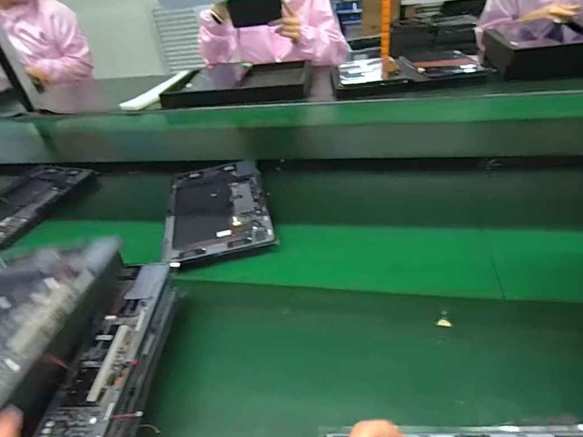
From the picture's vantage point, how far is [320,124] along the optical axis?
3.853 feet

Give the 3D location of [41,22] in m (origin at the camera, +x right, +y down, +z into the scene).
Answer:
(-1.057, -0.830, 1.578)

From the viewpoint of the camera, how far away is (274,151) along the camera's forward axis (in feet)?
4.15

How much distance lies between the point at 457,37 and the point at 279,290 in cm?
221.4

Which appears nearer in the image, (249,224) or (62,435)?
(62,435)

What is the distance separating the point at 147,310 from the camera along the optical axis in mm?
379

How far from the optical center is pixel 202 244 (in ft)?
1.81

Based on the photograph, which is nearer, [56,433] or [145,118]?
[56,433]

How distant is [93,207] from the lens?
818mm

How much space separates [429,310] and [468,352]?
5.8 cm

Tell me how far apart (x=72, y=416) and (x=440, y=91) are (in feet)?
3.24

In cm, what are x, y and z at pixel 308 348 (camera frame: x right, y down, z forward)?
(1.9, 14.8, 42.6)

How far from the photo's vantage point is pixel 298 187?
0.68m

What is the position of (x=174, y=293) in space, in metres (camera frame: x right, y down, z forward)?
(-0.133, 0.085, 0.425)

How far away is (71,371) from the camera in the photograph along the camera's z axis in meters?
0.34

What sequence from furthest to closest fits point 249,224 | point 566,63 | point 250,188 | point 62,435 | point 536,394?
1. point 566,63
2. point 250,188
3. point 249,224
4. point 536,394
5. point 62,435

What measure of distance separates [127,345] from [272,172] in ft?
1.38

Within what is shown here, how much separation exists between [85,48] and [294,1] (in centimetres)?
113.8

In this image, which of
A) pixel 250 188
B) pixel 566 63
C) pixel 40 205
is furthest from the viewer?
pixel 566 63

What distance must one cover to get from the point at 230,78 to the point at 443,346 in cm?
112.8

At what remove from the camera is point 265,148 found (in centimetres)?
126.6

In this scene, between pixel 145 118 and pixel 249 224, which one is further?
pixel 145 118

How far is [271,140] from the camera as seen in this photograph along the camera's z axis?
1.26m
